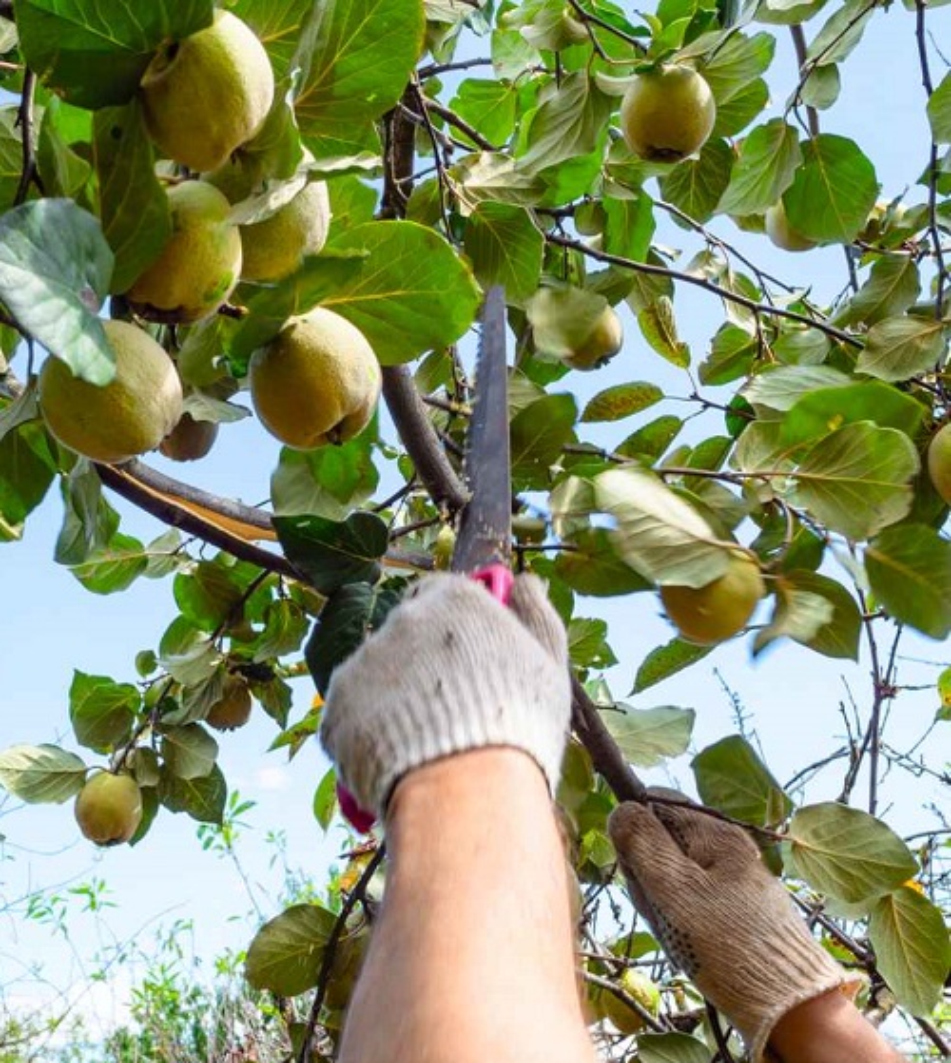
Looking at the thin twig at [706, 286] and the white knit glove at [723, 917], what sits nearer the lens is the white knit glove.
The range from the camera to pixel [221, 601] is 1.52 meters.
The camera depth at the quince fruit at [208, 94] is 0.85 meters.
From the lens, pixel [284, 599] is about 1.55 meters away.
